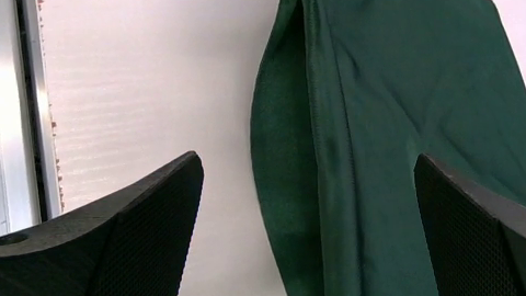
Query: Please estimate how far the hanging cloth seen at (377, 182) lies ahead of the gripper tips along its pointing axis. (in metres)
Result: 0.048 metres in the pointing direction.
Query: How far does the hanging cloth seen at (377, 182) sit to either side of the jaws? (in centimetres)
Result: Close to 4.0 centimetres right.
